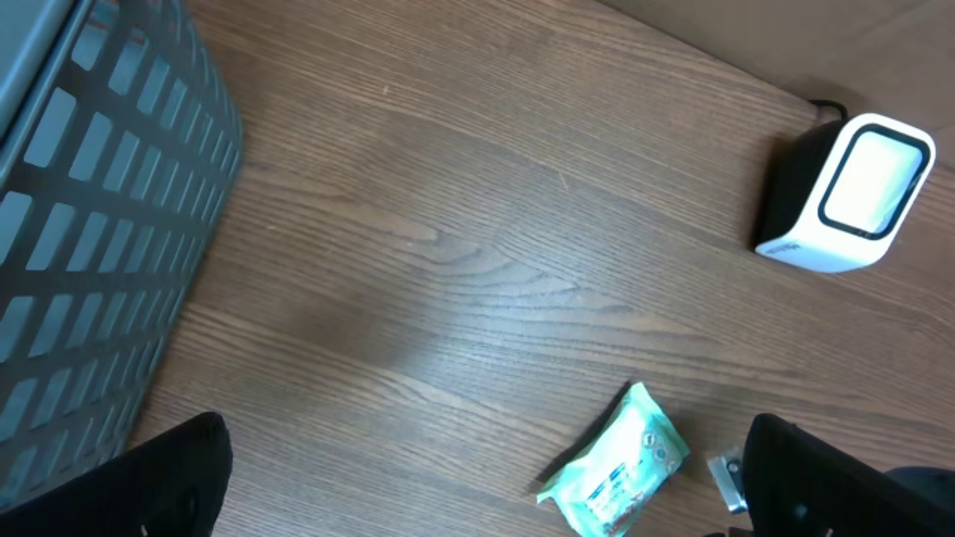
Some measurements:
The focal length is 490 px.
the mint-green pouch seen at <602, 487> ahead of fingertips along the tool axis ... 20.3 cm.
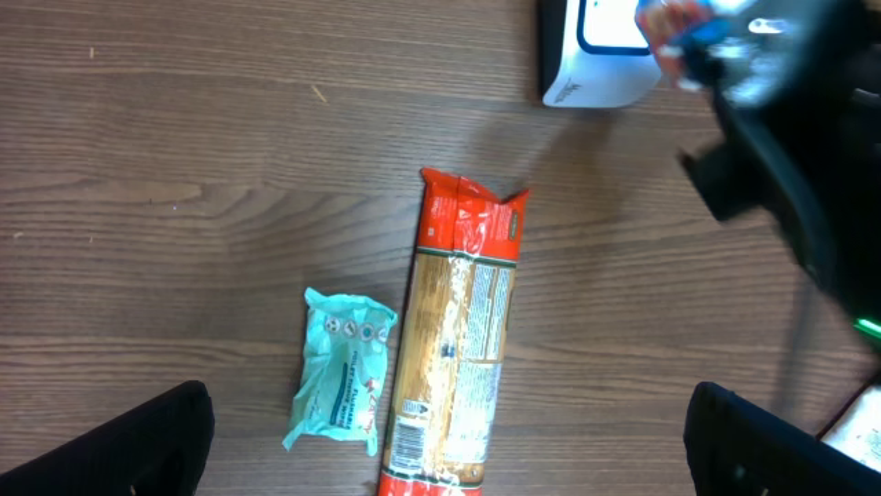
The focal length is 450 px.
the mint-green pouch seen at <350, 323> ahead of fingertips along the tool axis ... 22.2 cm.
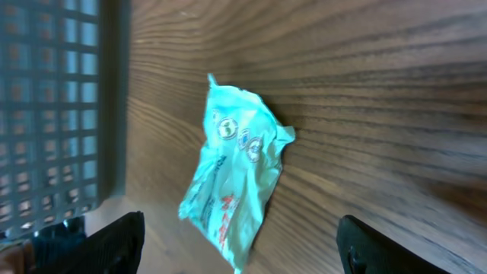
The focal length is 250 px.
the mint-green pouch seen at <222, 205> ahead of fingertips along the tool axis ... 5.7 cm.
